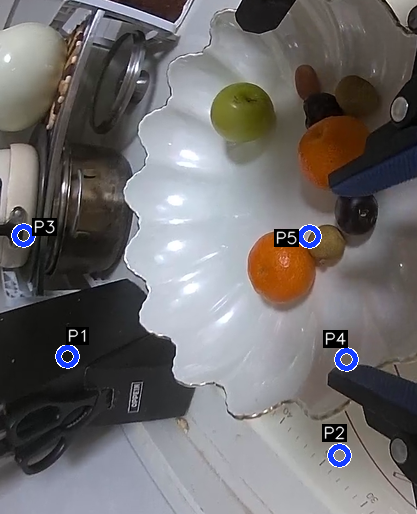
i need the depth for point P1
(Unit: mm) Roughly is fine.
266
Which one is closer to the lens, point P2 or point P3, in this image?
point P2
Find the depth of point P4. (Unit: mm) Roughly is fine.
167
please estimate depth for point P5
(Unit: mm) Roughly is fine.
205
